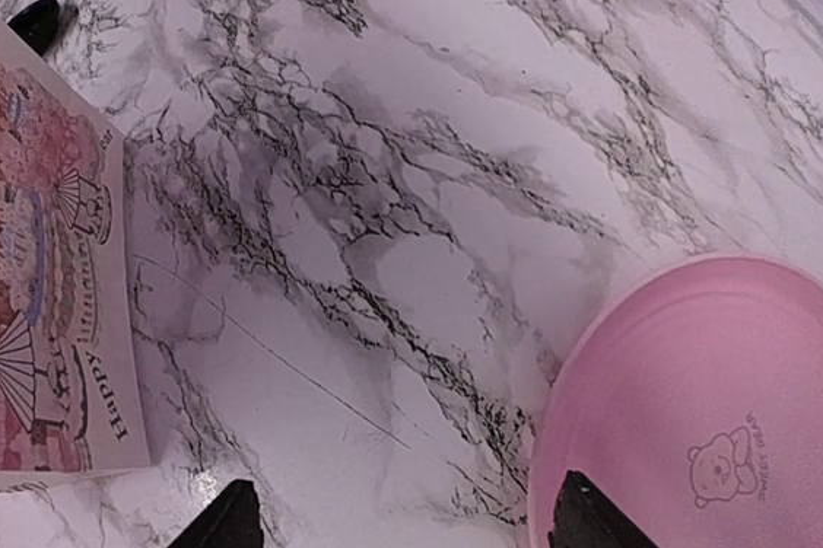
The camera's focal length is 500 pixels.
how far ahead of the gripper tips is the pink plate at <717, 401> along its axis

Approximately 8.5 cm.

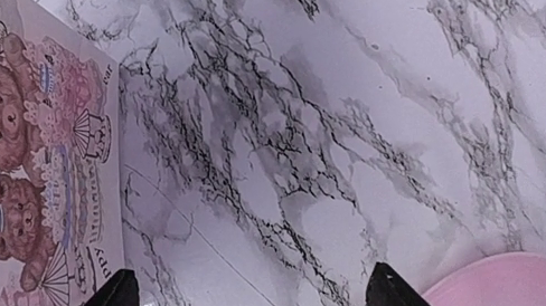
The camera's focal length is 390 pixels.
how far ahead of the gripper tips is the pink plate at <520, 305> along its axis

Approximately 5.7 cm.

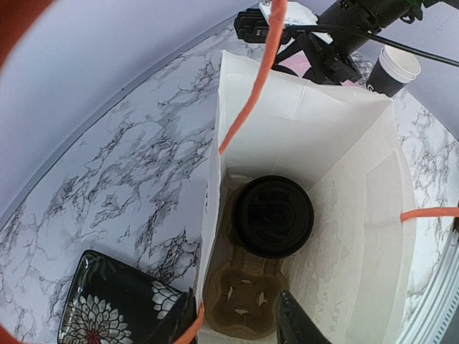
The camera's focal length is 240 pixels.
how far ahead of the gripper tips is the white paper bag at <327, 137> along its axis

Approximately 11.9 cm.

